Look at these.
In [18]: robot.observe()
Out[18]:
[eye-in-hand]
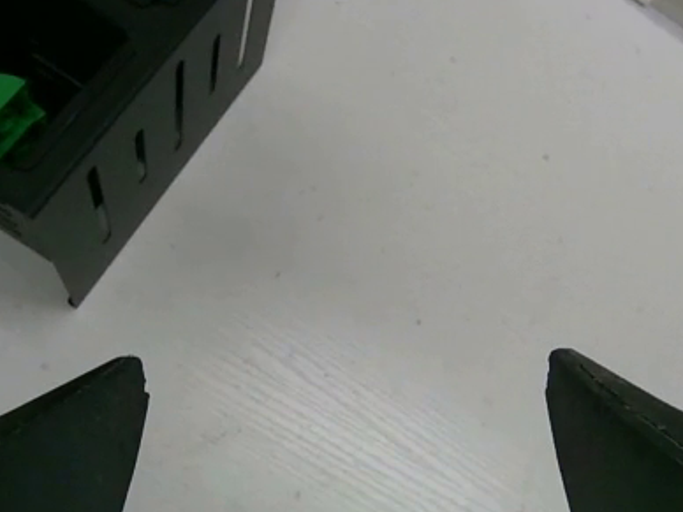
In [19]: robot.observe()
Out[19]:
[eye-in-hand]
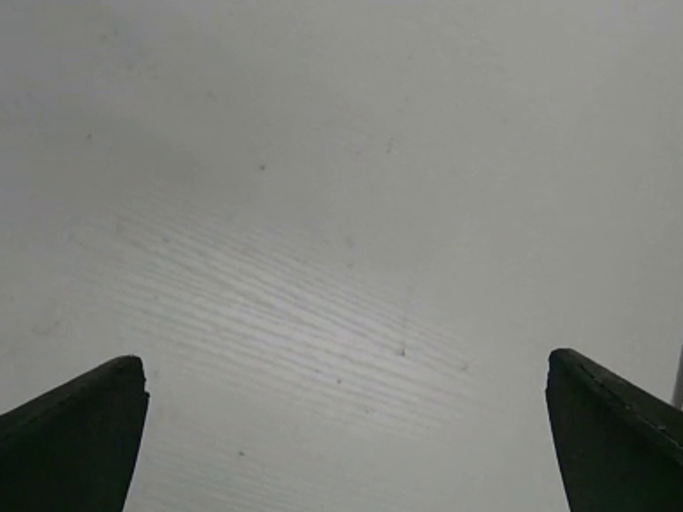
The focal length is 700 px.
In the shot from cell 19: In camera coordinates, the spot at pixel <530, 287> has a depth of 16.0 in.
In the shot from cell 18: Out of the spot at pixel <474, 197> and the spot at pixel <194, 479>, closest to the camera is the spot at pixel <194, 479>.
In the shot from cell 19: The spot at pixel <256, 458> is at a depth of 13.4 in.
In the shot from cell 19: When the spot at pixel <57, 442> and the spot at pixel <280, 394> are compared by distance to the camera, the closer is the spot at pixel <57, 442>.
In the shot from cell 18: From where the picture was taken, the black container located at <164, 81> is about 11.7 in away.
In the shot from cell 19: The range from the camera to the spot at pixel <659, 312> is 16.9 in.
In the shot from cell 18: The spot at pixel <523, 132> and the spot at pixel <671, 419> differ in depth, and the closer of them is the spot at pixel <671, 419>.
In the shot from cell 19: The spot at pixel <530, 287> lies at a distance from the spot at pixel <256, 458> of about 7.3 in.
